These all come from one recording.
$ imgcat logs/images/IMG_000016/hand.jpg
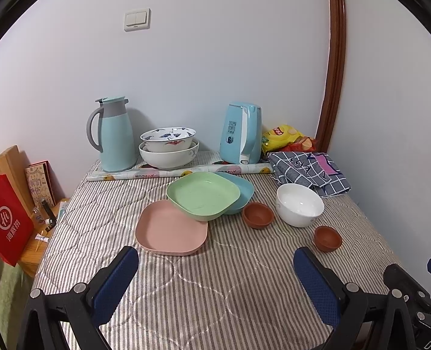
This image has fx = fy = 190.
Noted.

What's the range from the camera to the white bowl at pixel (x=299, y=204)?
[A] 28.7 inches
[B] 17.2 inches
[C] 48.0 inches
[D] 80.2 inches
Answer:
[B]
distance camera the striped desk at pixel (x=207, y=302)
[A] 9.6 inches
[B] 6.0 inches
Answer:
[A]
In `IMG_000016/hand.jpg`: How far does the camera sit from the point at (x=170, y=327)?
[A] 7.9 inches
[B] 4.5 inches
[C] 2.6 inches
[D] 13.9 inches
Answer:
[A]
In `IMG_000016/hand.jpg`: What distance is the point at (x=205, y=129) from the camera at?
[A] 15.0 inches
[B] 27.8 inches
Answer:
[B]
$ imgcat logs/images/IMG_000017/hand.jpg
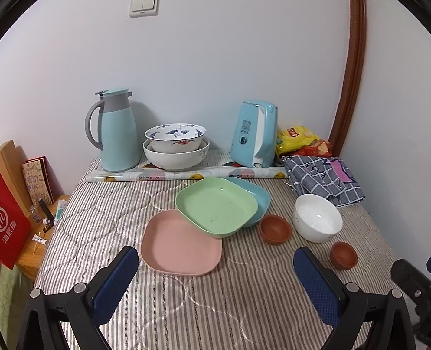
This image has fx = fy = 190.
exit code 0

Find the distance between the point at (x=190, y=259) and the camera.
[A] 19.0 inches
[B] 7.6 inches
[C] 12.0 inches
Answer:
[C]
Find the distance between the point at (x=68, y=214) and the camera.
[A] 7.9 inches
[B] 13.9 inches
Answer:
[B]
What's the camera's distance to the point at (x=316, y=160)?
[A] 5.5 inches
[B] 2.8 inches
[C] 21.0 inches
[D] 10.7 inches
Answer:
[C]
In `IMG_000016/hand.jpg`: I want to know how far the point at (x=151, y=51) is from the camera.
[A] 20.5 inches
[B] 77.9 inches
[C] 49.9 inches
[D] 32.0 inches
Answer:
[A]
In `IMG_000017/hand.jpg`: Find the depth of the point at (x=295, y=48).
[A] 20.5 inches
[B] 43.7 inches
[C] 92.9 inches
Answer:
[A]
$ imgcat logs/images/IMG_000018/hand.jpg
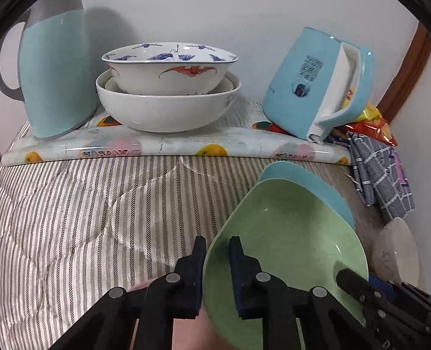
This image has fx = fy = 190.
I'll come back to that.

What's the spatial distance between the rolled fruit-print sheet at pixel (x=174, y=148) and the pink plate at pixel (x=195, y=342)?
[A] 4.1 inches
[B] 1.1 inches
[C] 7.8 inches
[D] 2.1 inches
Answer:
[C]
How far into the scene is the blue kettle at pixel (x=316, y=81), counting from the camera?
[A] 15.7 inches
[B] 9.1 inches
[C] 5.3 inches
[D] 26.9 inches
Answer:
[B]
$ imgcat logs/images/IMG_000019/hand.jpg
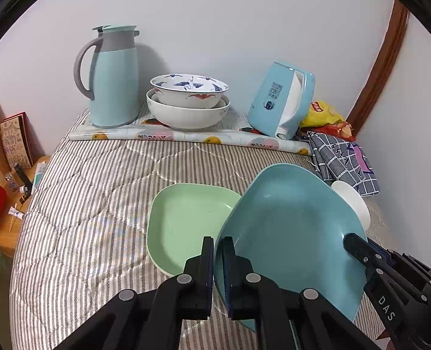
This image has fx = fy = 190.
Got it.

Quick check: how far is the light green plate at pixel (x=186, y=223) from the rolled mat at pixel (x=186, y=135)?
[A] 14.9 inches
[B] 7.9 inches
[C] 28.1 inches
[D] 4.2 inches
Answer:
[B]
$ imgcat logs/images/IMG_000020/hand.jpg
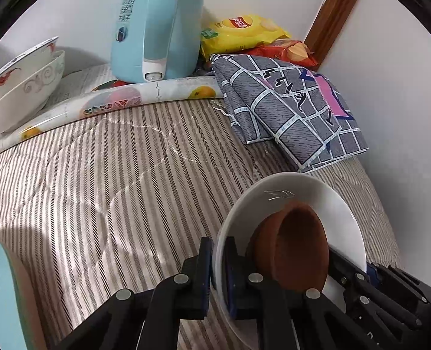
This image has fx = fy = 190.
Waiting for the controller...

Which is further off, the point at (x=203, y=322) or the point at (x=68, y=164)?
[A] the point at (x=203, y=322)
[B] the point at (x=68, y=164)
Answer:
[B]
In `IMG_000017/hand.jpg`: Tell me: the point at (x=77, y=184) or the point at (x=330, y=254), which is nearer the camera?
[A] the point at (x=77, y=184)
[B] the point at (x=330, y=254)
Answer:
[B]
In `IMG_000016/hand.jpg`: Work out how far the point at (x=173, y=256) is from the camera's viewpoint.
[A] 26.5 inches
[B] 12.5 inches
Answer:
[B]
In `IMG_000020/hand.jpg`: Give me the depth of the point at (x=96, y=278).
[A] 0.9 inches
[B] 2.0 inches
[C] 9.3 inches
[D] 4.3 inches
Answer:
[D]
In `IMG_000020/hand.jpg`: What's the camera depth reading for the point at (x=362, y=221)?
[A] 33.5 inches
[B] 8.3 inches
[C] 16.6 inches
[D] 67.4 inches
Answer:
[B]
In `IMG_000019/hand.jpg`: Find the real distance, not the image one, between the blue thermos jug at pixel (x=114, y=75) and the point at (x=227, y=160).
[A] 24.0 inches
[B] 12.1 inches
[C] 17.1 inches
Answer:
[B]
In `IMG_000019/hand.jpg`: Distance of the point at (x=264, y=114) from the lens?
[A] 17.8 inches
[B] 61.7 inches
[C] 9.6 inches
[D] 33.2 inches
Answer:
[A]
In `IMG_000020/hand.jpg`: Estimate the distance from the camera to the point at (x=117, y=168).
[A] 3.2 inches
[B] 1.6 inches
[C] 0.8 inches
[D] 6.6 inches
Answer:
[D]
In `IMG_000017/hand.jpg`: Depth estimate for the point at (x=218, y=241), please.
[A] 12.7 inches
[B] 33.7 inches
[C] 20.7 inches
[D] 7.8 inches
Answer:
[A]
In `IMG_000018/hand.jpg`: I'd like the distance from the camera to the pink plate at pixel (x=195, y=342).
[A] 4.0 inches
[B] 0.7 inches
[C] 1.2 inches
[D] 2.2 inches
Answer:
[A]
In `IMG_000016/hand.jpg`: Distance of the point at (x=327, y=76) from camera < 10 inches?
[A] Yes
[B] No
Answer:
[B]
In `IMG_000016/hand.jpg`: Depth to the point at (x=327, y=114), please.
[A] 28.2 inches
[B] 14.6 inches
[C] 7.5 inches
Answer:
[A]
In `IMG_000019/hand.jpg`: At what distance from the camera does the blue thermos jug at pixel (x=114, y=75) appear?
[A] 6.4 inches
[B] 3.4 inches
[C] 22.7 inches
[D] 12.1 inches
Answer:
[D]
